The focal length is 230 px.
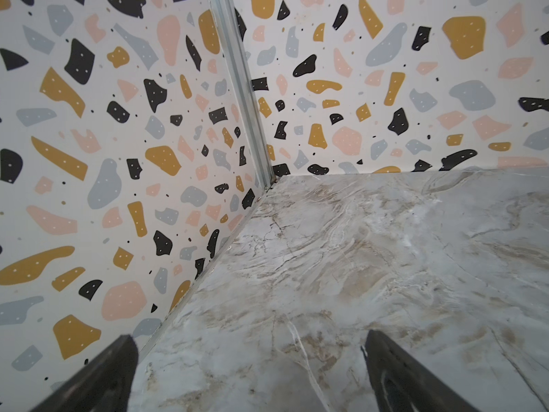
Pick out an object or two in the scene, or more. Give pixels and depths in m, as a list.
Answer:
- metal corner post (245, 90): 0.503 m

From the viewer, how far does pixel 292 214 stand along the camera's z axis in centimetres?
43.6

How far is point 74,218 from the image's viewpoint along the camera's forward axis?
254 mm

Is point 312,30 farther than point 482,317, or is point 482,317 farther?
point 312,30

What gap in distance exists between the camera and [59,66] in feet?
0.798

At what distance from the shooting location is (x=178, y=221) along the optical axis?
38.9 cm

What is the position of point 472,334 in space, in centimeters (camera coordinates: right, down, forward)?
(17.5, 10.7, 22.0)

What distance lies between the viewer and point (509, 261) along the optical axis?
271 mm

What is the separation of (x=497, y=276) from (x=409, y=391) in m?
0.267

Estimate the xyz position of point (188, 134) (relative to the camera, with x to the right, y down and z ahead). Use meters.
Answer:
(-0.157, -0.121, 0.408)

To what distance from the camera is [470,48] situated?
1.183 ft

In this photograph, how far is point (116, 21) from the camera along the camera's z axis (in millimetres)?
297

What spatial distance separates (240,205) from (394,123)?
340mm

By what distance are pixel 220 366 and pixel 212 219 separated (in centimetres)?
27.1

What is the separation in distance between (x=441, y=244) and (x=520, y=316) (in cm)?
9.5

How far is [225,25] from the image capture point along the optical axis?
1.481 ft

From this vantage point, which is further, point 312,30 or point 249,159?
point 249,159

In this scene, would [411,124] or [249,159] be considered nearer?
[411,124]
